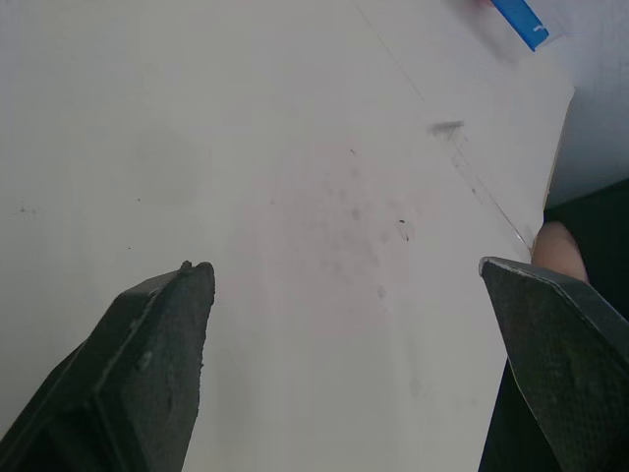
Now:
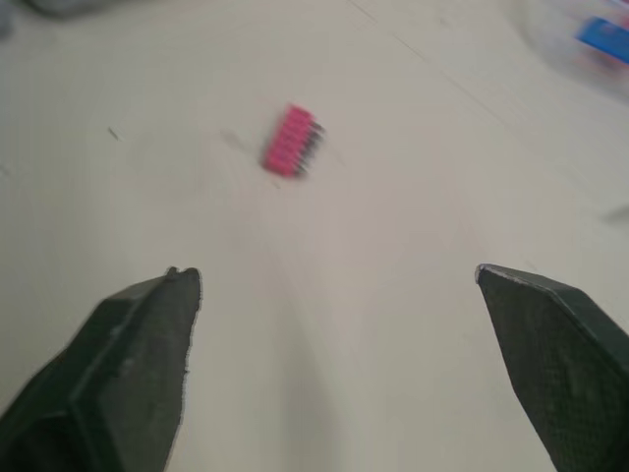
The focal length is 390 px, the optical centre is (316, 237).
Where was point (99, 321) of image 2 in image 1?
on the gripper
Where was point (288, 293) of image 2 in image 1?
[33, 86]
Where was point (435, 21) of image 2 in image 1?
out of view
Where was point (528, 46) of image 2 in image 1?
out of view
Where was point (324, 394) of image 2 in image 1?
[65, 196]
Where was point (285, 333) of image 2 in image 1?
[20, 126]
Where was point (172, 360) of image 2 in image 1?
on the gripper
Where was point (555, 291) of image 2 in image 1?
on the gripper
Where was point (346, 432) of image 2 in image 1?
[85, 234]
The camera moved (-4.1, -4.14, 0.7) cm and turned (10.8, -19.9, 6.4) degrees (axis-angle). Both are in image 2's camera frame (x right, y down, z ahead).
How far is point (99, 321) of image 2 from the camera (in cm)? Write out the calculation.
In image 1: it moves with the camera, so can't triangulate
Depth: about 6.4 cm
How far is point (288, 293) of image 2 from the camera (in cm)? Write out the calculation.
In image 1: (33, 86)
Lens distortion: small
Without the rotation = (33, 86) rotated by (-10.8, 19.9, -6.4) degrees = (203, 202)
Parallax in y = 202 - 293 = -91 px
Pixels from centre = 202 - 237 = -35 px
Depth = (focal length * move down - pixels from centre * move ahead) / parallax = (390 * (-4.14) - (-35) * 0.7) / (-91) = (-1614.6 - (-24.5)) / (-91) = -1590.1 / (-91) = 17.5 cm
